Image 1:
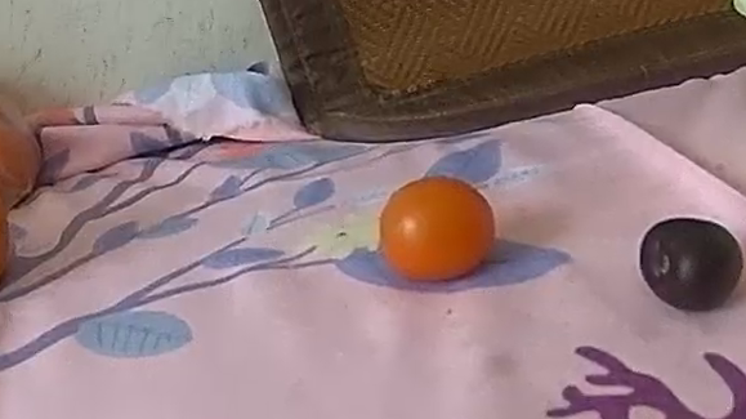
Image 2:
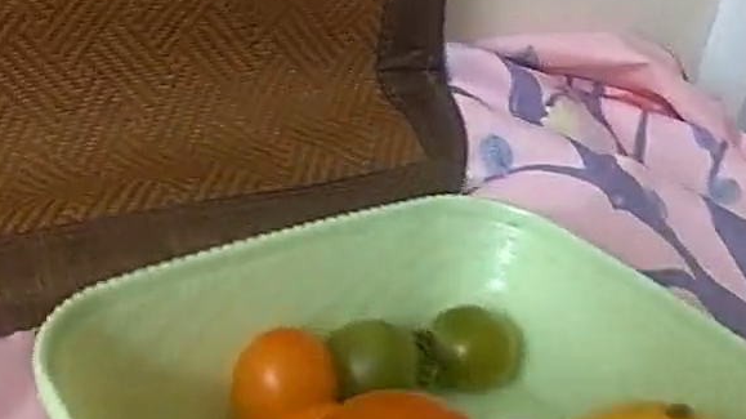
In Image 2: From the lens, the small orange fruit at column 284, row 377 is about 24.9 cm away.
